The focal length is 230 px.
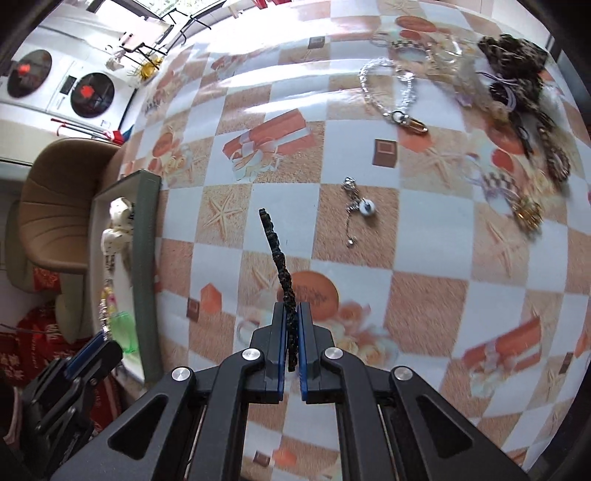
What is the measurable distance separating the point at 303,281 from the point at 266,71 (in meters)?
0.246

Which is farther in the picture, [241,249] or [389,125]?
[241,249]

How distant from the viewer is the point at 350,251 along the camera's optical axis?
173 millimetres

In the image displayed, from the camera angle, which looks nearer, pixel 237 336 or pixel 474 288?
pixel 474 288

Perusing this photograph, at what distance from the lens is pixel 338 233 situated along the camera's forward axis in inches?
6.97

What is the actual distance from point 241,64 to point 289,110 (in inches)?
5.21

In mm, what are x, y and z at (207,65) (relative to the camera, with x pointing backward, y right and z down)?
(-252, -131, -296)

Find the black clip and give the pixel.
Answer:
(280, 269)

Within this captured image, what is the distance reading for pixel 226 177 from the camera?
0.222 metres

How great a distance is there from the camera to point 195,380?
6.7cm

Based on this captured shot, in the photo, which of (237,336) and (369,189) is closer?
(369,189)

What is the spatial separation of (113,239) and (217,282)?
0.520 feet

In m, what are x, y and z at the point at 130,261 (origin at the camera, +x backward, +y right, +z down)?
(-0.284, -0.242, 0.013)

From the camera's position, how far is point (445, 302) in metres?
0.142

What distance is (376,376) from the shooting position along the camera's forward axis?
0.227ft

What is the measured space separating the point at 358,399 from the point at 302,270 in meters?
0.136

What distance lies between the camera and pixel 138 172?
245mm

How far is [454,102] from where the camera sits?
135 mm
